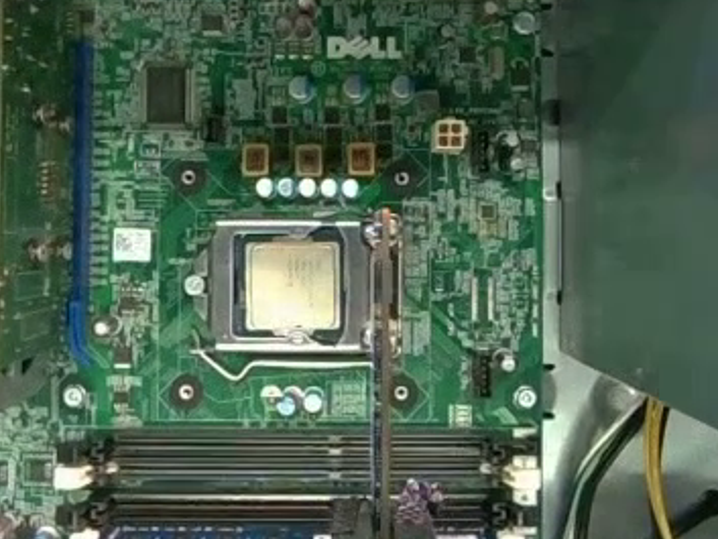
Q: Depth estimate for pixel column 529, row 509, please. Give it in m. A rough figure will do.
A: About 0.27 m.
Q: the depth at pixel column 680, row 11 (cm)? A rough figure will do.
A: The camera is 19 cm from pixel column 680, row 11.
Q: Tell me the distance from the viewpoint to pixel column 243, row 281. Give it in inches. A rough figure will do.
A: Close to 11 in.
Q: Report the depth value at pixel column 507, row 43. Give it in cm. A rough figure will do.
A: 28 cm or so.
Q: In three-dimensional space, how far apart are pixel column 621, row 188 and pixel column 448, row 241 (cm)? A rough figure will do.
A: ~7 cm
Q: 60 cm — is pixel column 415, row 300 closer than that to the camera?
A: yes
